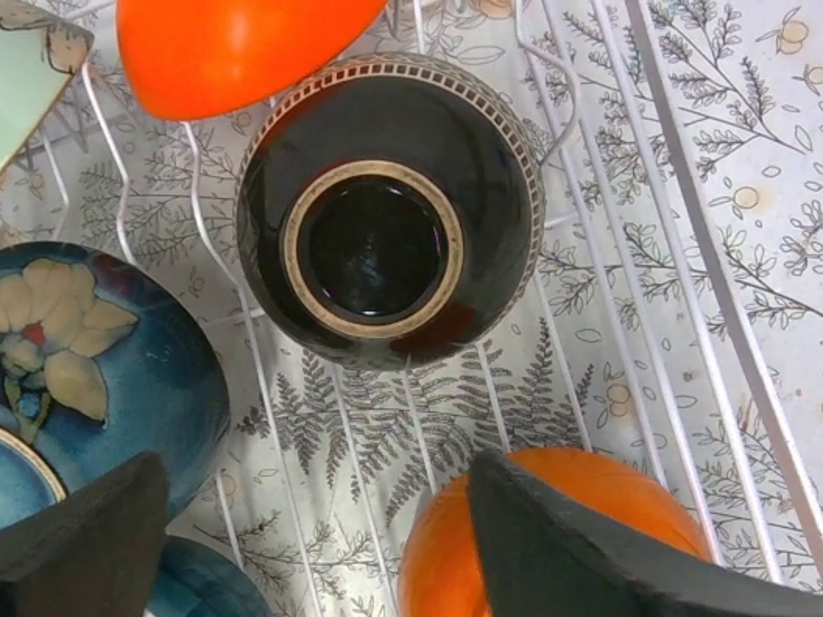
**Question:** How wide is the black bowl at column 388, row 206 from the gripper's point of view? No need to be exact.
**Answer:** 10 cm

**Question:** Where along the depth axis is the black bowl at column 388, row 206, counting from the camera? No need to be exact.
**Answer:** 19 cm

**Question:** How do the dish rack at column 636, row 318 and the small patterned bowl at column 58, row 377 compare, which is closer to the camera?
**Answer:** the small patterned bowl

